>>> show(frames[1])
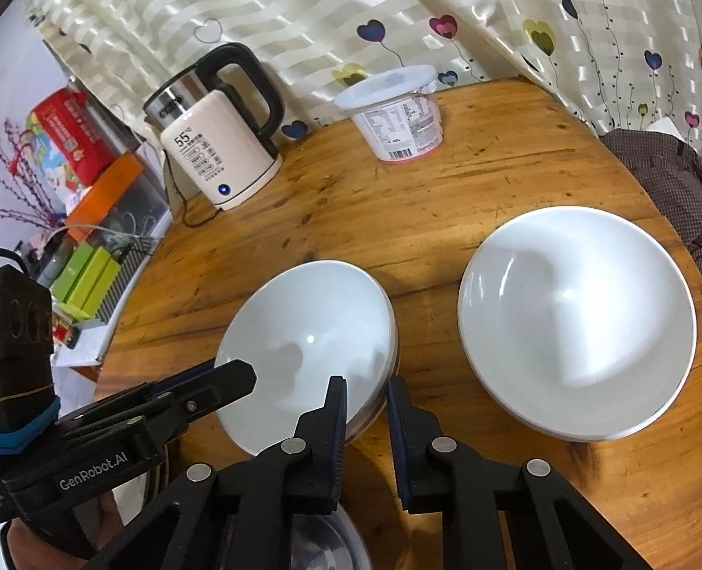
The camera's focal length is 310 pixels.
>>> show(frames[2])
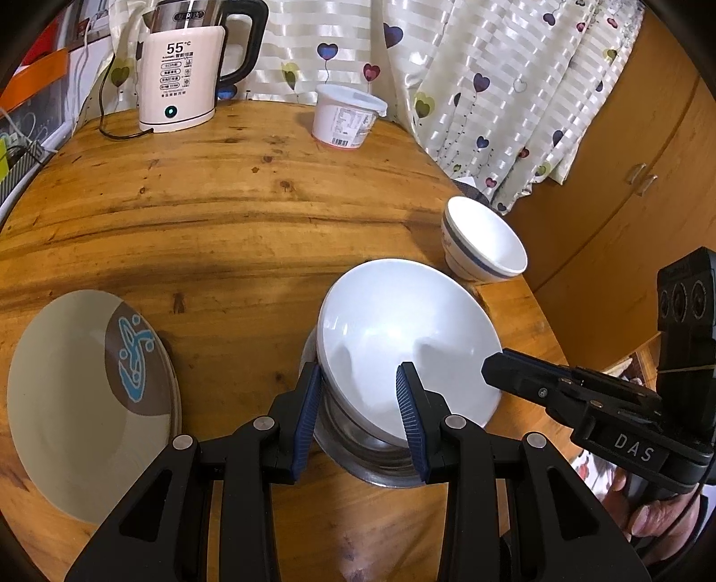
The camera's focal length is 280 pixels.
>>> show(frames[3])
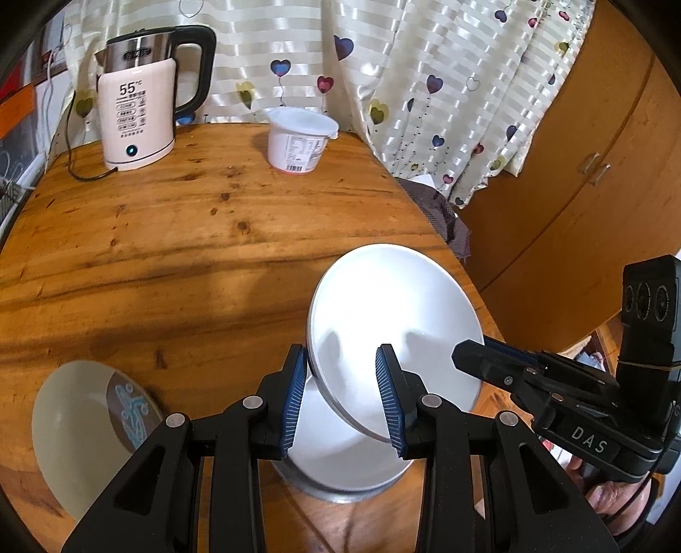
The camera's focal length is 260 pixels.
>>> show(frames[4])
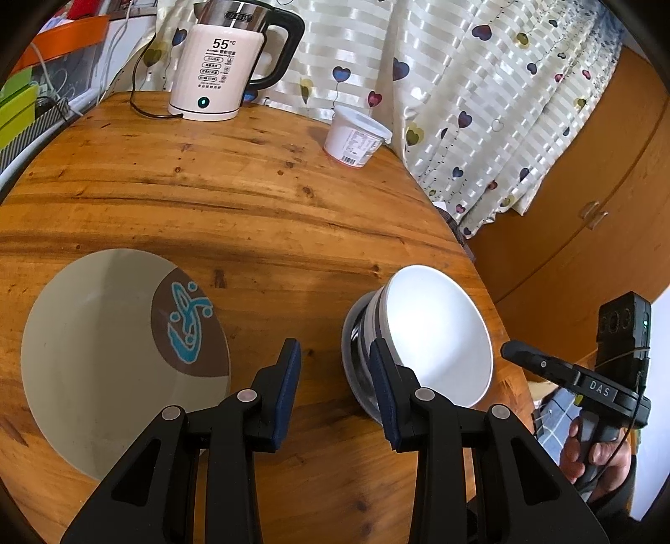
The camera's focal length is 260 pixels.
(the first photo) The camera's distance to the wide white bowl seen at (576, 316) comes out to 0.13 m.
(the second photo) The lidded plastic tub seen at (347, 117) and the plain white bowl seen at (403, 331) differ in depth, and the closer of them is the plain white bowl.
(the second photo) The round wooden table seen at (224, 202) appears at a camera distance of 0.25 m.
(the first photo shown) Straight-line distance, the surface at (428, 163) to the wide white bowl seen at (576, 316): 0.24 m.
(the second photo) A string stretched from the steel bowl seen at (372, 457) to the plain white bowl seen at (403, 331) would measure 0.08 m.
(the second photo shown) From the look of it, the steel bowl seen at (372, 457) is 0.12 m from the camera.
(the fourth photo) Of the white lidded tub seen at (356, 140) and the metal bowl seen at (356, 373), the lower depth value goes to the metal bowl.
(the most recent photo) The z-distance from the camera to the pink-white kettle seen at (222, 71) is 0.28 m.
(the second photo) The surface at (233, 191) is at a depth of 0.27 m.
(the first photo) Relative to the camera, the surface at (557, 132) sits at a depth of 0.26 m.
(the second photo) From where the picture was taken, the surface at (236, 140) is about 0.33 m away.
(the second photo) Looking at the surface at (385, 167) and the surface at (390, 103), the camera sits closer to the surface at (385, 167).
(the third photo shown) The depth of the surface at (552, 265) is 0.70 m.
